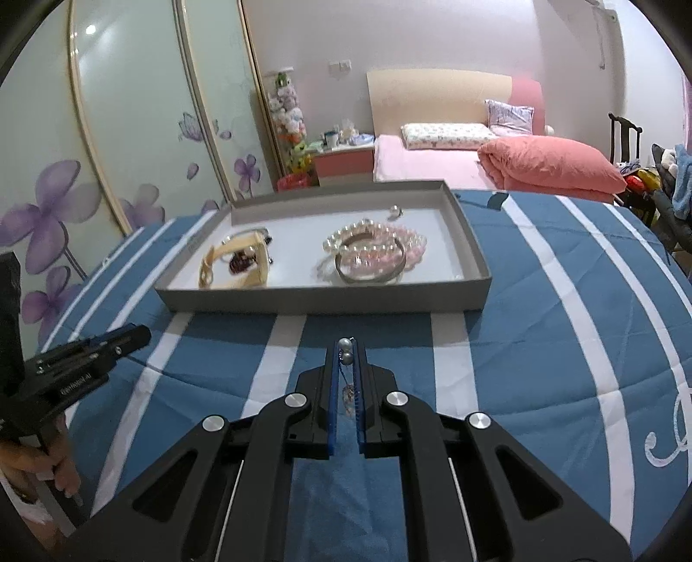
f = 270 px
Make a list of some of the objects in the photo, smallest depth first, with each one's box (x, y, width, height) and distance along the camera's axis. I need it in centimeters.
silver bangle: [335, 232, 72, 52]; 22.9 cm
gray white tray: [155, 181, 336, 133]; 23.3 cm
pearl bracelet: [323, 218, 104, 40]; 26.8 cm
pink quilt: [374, 135, 239, 68]; 121.6 cm
white floral pillow: [485, 99, 50, 38]; 147.5 cm
white floral pillow: [401, 123, 97, 27]; 151.0 cm
bed: [367, 69, 246, 134]; 165.3 cm

